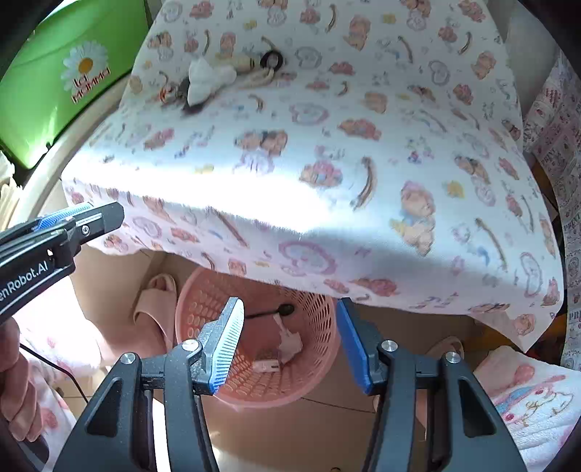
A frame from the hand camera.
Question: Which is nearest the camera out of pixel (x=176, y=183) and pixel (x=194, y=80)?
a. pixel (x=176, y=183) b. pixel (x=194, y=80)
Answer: a

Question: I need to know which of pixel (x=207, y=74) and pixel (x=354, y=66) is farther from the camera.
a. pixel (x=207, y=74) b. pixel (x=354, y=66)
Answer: b

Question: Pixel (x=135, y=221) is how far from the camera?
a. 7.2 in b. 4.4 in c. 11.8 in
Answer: a

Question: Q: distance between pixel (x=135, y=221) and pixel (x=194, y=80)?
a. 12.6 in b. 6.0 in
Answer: b

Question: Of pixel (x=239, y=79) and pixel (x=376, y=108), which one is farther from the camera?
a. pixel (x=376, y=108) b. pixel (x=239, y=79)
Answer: b

